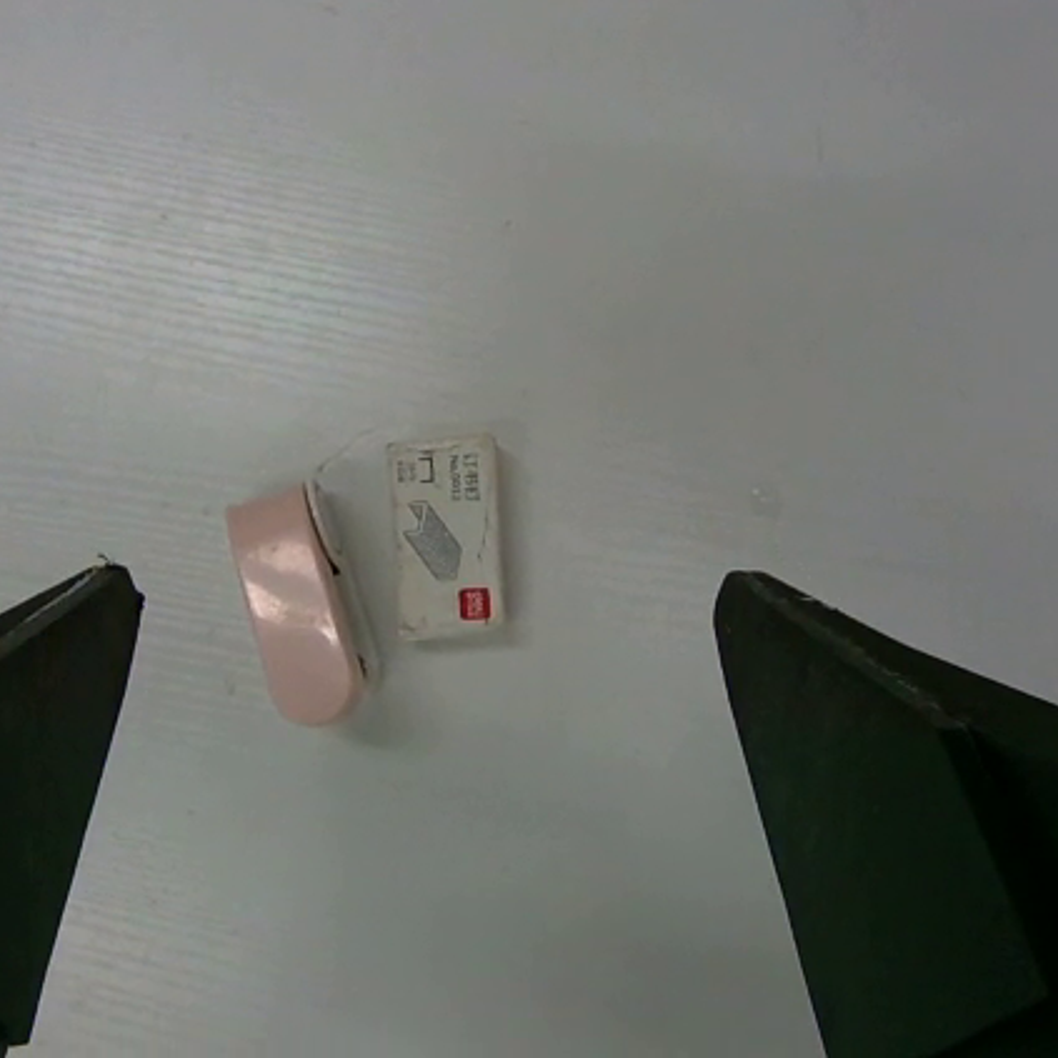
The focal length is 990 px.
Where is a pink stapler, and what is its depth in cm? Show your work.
Location: (298, 604)
Endpoints: (268, 494), (336, 721)
Apparent span = √((336 − 268)² + (721 − 494)²) = 237 px
Real span ≈ 6.2 cm
Depth = focal length × real span ÷ apparent span = 990 × 6.2 ÷ 237 = 25.9 cm
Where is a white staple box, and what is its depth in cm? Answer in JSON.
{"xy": [448, 539], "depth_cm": 26.9}
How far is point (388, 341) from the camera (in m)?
0.291
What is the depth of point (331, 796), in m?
0.279
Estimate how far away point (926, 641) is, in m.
0.274
